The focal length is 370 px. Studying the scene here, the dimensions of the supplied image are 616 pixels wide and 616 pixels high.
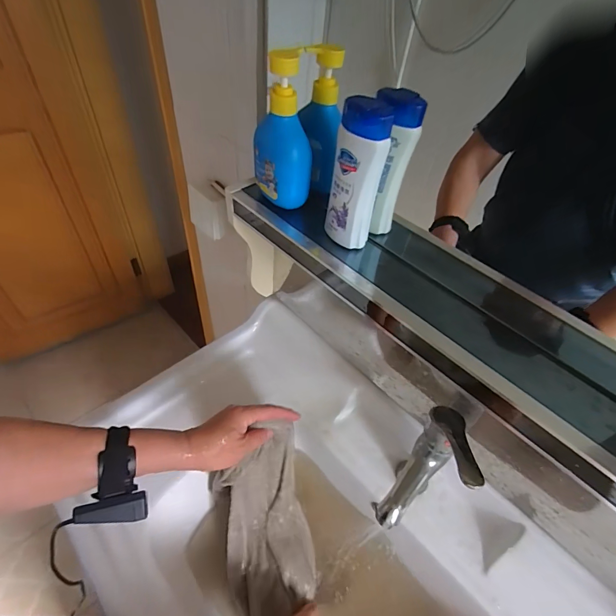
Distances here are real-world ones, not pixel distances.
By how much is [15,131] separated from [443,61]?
151.6 centimetres

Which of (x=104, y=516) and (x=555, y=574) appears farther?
(x=555, y=574)

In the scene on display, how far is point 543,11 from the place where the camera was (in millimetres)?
1254

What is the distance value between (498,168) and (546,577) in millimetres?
722

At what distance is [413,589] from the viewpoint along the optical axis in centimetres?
55.4

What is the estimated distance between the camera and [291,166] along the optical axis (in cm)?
44.7

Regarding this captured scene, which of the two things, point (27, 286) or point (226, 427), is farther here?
point (27, 286)

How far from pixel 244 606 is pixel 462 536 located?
1.067 ft

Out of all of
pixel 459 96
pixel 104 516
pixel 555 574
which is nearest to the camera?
pixel 104 516

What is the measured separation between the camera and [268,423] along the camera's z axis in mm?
494

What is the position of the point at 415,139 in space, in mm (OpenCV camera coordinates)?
(113, -178, 387)

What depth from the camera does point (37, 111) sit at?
105.1cm

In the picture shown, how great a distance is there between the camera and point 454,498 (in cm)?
55.1

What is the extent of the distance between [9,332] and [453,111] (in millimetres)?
2091

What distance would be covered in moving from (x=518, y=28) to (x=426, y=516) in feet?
5.306

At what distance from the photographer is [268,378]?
0.701 meters

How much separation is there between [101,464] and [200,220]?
51.3 cm

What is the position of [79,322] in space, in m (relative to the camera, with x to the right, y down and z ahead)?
(-0.978, 0.061, 1.571)

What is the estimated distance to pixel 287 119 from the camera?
0.414 meters

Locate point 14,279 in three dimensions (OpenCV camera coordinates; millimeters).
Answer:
(-1066, -103, 1335)

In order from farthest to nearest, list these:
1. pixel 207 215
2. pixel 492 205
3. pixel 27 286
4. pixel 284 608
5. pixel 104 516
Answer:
pixel 27 286
pixel 492 205
pixel 207 215
pixel 284 608
pixel 104 516

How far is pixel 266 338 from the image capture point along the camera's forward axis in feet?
2.368

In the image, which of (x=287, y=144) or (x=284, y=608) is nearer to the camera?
(x=287, y=144)
